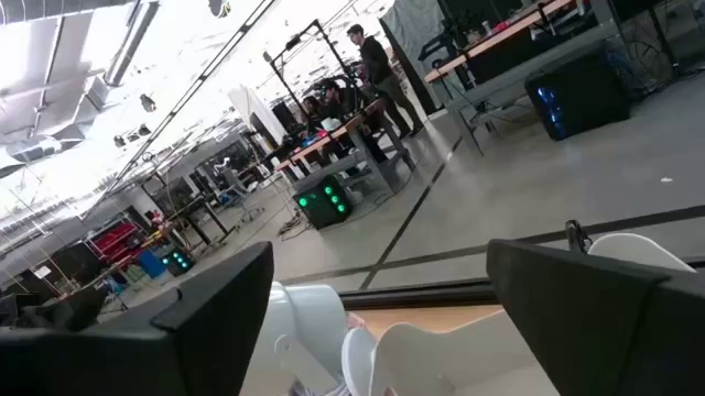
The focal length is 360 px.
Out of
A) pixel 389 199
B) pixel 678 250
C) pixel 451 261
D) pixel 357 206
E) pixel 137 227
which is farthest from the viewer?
pixel 137 227

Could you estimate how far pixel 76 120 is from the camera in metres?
4.434

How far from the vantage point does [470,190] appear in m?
2.654

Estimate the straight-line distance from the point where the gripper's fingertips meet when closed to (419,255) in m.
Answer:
2.238

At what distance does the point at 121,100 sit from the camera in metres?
4.580

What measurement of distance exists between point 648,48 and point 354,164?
95.84 inches

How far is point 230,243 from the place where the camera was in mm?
4745

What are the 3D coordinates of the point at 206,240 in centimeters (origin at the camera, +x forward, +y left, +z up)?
(493.8, 199.9, -59.9)

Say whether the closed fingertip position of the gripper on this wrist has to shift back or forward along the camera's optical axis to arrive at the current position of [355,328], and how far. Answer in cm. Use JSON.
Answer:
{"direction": "forward", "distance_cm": 24.1}

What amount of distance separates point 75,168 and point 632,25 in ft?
18.928

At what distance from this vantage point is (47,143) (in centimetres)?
431.4

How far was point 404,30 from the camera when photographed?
357.4cm

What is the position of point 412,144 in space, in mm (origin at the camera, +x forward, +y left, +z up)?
(4641, -795, 680)

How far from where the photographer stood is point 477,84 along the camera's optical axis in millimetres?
2909

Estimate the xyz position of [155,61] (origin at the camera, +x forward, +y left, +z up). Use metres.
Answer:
(4.550, 2.501, 1.745)

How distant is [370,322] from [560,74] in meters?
2.489

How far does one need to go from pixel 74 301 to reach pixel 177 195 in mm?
4755

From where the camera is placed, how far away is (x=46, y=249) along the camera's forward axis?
166.42 inches

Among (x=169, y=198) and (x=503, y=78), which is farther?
(x=169, y=198)

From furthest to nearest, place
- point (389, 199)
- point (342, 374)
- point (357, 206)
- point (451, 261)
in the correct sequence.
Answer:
point (357, 206) → point (389, 199) → point (451, 261) → point (342, 374)

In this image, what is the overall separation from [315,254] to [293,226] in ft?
4.410

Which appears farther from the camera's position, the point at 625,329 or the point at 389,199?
the point at 389,199

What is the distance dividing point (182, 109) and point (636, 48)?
4751 millimetres

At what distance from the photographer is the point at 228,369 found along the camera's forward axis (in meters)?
0.078

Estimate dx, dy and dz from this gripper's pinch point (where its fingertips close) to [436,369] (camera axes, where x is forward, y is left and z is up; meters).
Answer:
(0.186, -0.060, -0.124)

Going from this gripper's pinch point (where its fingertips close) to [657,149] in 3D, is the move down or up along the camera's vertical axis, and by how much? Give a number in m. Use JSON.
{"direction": "up", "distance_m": 0.269}
